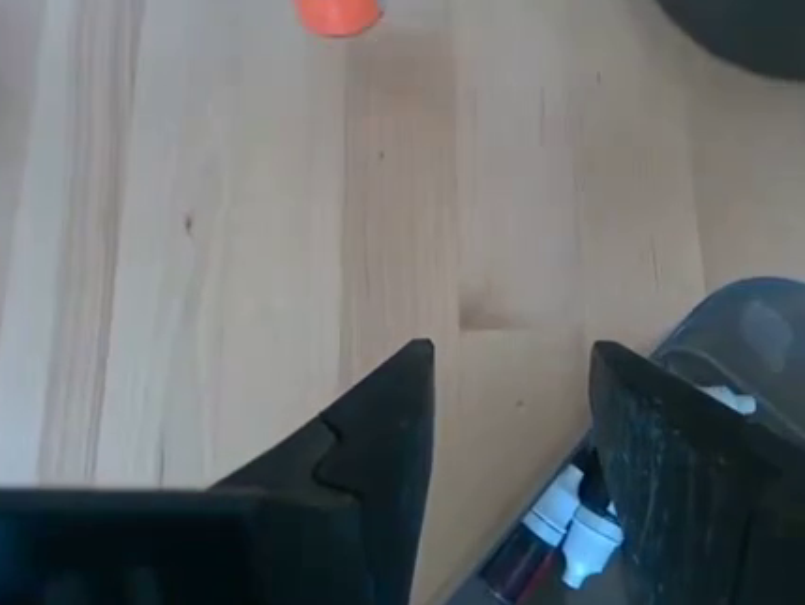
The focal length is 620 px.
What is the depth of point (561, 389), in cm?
22.9
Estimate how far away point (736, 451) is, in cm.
6.5
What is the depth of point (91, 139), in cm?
26.0
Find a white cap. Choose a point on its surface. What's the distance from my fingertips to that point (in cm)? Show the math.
Where the fingertips would meet: pixel (510, 376), depth ≈ 10.9 cm
White cap: pixel (595, 534), depth ≈ 20.0 cm
Ahead = object depth - fingertip depth = 20.0 - 10.9 = 9.1 cm
Right of the fingertips ≈ 3.7 cm
Down from the fingertips ≈ 6.7 cm
Distance = √(ahead² + right² + down²) = √(9.1² + 3.7² + 6.7²) = 11.9 cm
